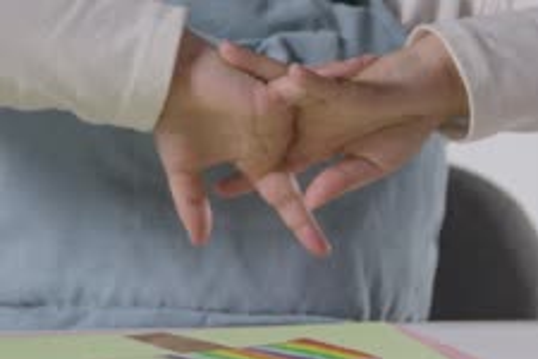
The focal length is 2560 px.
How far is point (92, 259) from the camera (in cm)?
179.5
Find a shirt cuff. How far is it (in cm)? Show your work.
Location: (469, 80)
Opposite edges: (450, 20), (484, 137)
Size in pixels = √((484 - 450)² + (137 - 20)²) = 122 px
Actual size ≈ 8.4 cm
Depth = focal length × actual size / size in pixels = 2560 × 8.4 / 122 = 176.3 cm
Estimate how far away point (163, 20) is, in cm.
166.8
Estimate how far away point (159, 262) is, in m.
1.810
